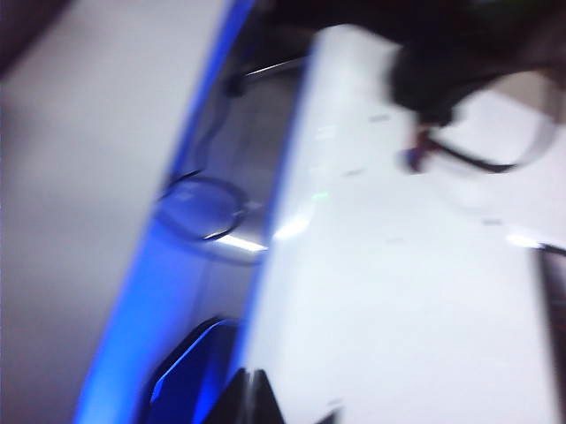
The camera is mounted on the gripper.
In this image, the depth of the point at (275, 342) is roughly 18 cm.
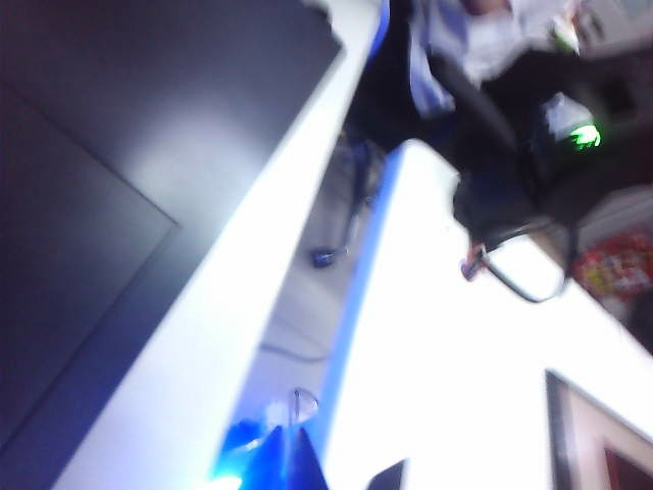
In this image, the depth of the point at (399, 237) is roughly 32 cm.
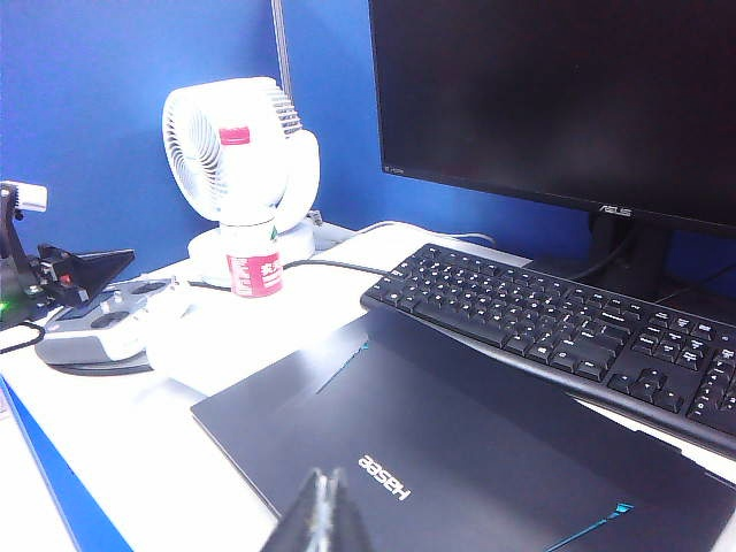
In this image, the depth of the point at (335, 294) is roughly 67 cm.
